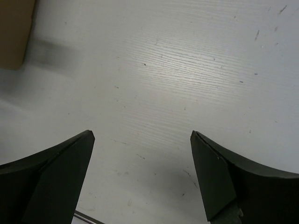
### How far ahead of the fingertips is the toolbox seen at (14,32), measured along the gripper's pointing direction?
Around 23.5 cm to go.

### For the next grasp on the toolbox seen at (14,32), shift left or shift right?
Left for the toolbox seen at (14,32).

